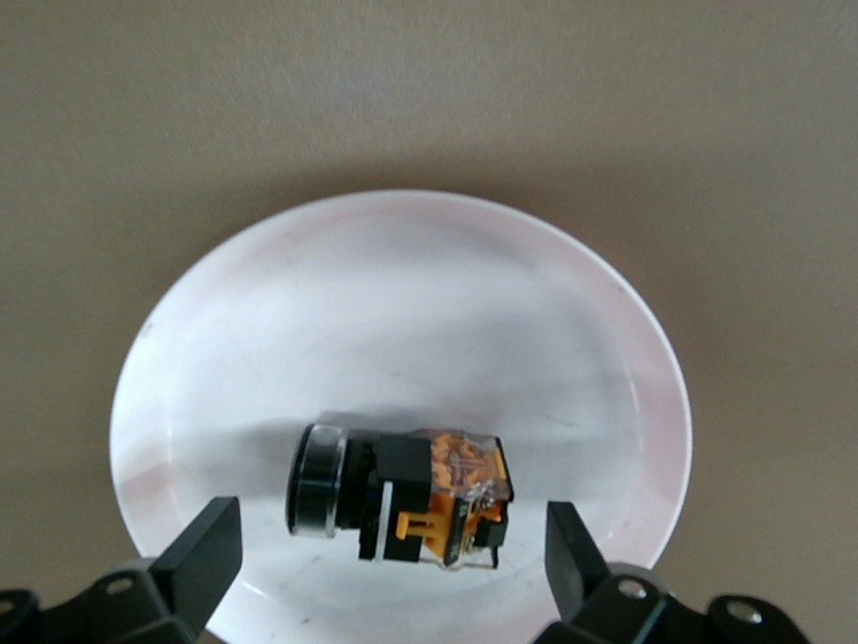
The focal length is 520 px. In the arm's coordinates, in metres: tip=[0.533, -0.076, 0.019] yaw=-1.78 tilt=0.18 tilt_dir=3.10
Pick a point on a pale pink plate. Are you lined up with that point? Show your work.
Pale pink plate: at (402, 310)
Where the gripper would land: (398, 513)
Error right in the image ≈ 0.002 m
Error up in the image ≈ 0.061 m
Image right, in the arm's axes = (cos(yaw), sin(yaw)) = (cos(-1.78), sin(-1.78)) = (-0.208, -0.978)
Image up, in the arm's axes = (-sin(yaw), cos(yaw)) = (0.978, -0.208)
Move = error right * image right + error up * image up = 0.002 * (-0.208, -0.978) + 0.061 * (0.978, -0.208) = (0.059, -0.015) m
New position = tip + move = (0.533, -0.076) + (0.059, -0.015) = (0.592, -0.091) m
Distance to move = sqrt(0.059^2 + (-0.015)^2) = 0.061 m
Lined up (within 0.02 m)? 0.061 >= 0.02, so no
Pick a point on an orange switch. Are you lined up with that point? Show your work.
Orange switch: at (402, 497)
Where the gripper would land: (398, 513)
Error right in the image ≈ 0.002 m
Error up in the image ≈ 0.012 m
Image right, in the arm's axes = (cos(yaw), sin(yaw)) = (cos(-1.78), sin(-1.78)) = (-0.208, -0.978)
Image up, in the arm's axes = (-sin(yaw), cos(yaw)) = (0.978, -0.208)
Move = error right * image right + error up * image up = 0.002 * (-0.208, -0.978) + 0.012 * (0.978, -0.208) = (0.011, -0.004) m
New position = tip + move = (0.533, -0.076) + (0.011, -0.004) = (0.544, -0.080) m
Distance to move = sqrt(0.011^2 + (-0.004)^2) = 0.012 m
Lined up (within 0.02 m)? 0.012 < 0.02, so yes
